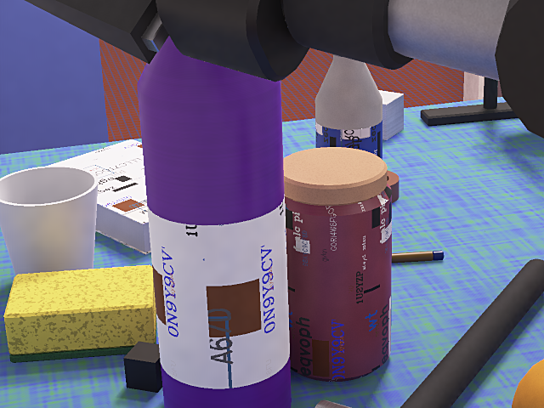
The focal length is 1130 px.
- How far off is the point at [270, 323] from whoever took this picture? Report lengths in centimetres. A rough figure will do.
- About 73 cm.
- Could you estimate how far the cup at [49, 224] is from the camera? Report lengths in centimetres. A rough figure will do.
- About 91 cm.
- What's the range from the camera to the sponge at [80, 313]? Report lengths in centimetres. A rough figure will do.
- About 83 cm.
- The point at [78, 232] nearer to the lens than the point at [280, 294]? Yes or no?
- No.
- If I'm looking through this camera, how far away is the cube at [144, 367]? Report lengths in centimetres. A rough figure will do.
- About 80 cm.
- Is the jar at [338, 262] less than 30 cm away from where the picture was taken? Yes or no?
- No.
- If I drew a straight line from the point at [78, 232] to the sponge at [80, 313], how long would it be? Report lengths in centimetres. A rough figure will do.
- About 11 cm.
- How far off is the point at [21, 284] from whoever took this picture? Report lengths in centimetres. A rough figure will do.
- About 88 cm.
